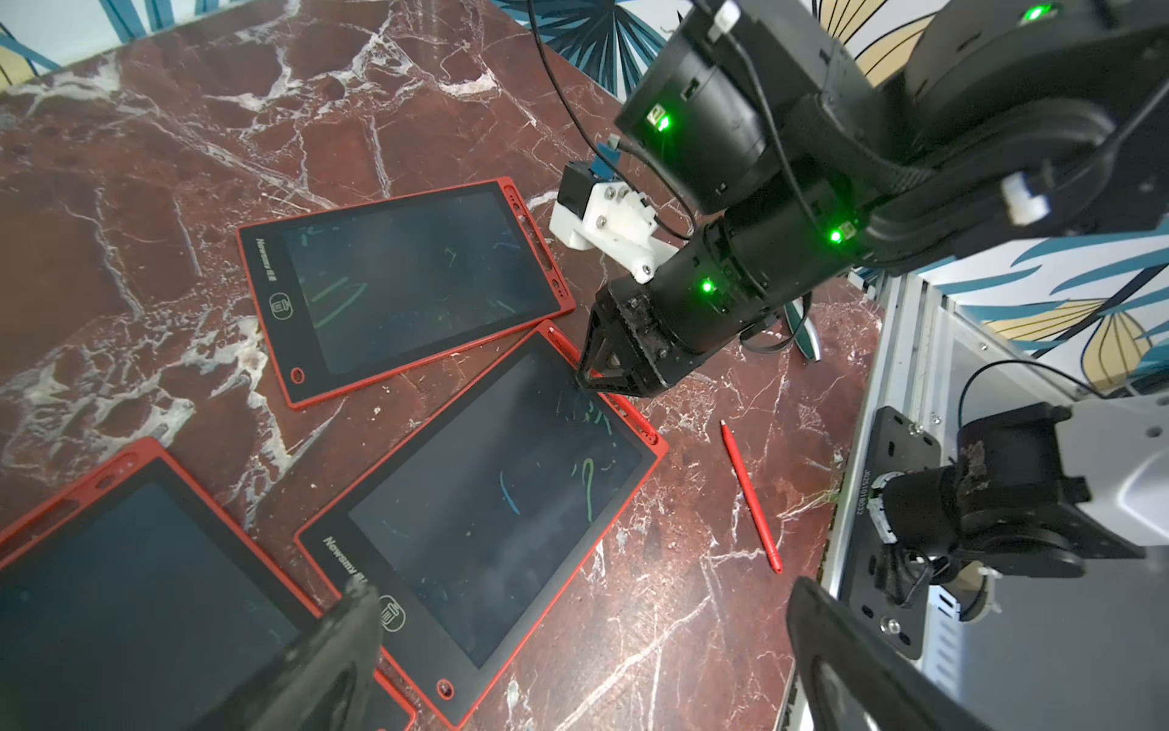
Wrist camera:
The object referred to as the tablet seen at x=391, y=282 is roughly 8.8 inches long.
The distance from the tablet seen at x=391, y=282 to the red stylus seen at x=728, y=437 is 12.0 inches.
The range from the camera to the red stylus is 14.0 inches.
